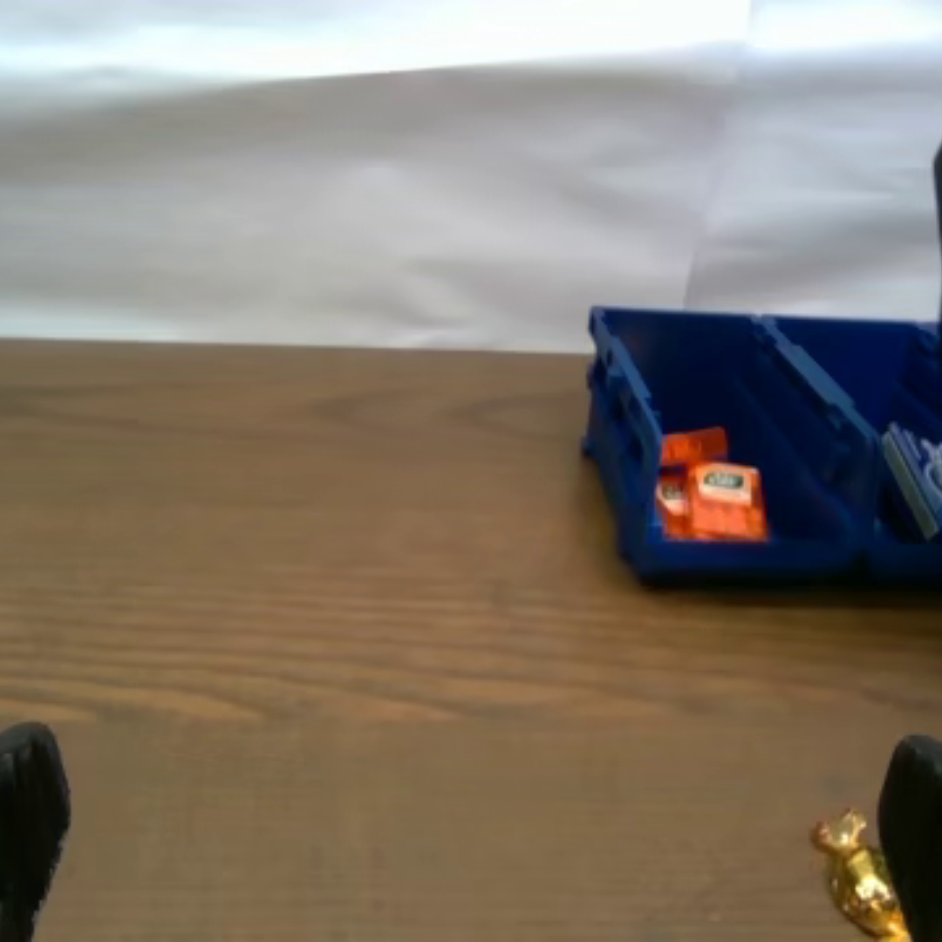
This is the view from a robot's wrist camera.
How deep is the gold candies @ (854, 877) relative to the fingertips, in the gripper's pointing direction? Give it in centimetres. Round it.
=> 12 cm
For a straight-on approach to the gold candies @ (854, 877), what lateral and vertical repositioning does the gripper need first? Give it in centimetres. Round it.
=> right: 12 cm, then down: 16 cm
